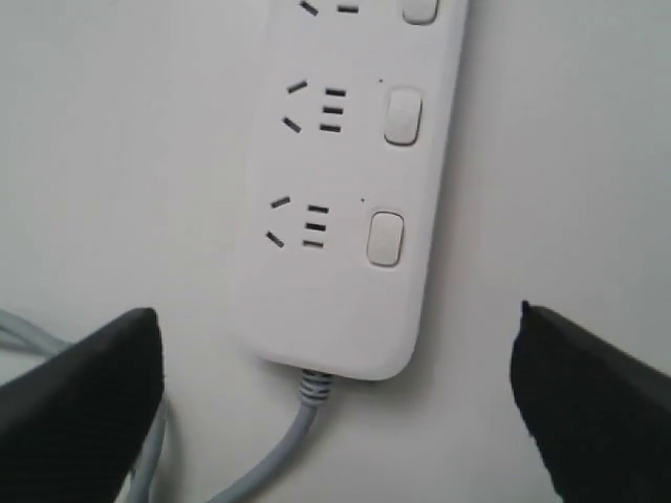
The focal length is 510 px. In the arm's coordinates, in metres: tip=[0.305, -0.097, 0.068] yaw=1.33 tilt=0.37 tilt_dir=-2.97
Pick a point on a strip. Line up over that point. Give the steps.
Strip: pixel (346, 210)
Going straight down, the gripper lands at: (363, 317)
Offset right in the image ~ -0.006 m
Offset up in the image ~ 0.037 m
Image right, in the arm's axes = (cos(yaw), sin(yaw)) = (cos(1.33), sin(1.33)) = (0.238, 0.971)
Image up, in the arm's axes = (-sin(yaw), cos(yaw)) = (-0.971, 0.238)
Move = offset right * image right + offset up * image up = -0.006 * (0.238, 0.971) + 0.037 * (-0.971, 0.238) = (-0.037, 0.003) m
New position = tip + move = (0.305, -0.097) + (-0.037, 0.003) = (0.268, -0.094) m
Distance to move = sqrt((-0.037)**2 + 0.003**2) = 0.037 m
Lined up already (within 0.02 m)? 0.037 >= 0.02, so no
